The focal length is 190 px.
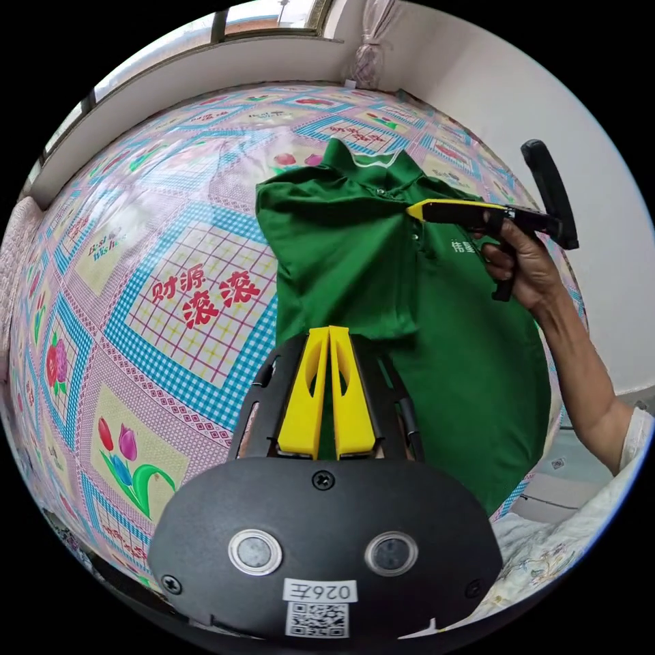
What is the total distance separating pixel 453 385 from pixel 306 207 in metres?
0.305

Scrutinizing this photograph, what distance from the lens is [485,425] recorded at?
21.4 cm

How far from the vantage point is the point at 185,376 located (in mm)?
170

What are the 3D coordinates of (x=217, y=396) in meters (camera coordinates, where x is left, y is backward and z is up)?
(0.117, -0.172, -0.065)

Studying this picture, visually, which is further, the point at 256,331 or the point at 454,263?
the point at 454,263

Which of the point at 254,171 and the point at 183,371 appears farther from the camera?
the point at 254,171

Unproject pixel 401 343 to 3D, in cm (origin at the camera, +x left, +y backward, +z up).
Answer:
(-8.4, -21.6, -1.2)

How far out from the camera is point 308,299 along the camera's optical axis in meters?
0.205

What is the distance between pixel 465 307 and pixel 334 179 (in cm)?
29.2

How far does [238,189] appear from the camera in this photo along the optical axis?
0.231m

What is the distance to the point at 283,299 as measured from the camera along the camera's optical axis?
0.200m

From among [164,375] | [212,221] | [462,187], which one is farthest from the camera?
[462,187]

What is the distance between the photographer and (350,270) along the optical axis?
205 mm

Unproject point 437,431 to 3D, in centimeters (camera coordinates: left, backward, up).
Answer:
(-13.5, -19.8, -12.2)

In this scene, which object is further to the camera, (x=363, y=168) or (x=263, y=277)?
(x=363, y=168)

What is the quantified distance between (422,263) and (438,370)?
155 mm

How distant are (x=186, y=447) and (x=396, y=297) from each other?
29.8 centimetres

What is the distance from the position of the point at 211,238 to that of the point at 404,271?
0.853 feet

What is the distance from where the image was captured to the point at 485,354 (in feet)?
0.785

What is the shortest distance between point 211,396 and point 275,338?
92mm

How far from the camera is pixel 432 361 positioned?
0.218 metres

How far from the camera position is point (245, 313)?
19.5 cm

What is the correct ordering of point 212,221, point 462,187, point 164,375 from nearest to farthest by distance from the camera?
point 164,375 → point 212,221 → point 462,187
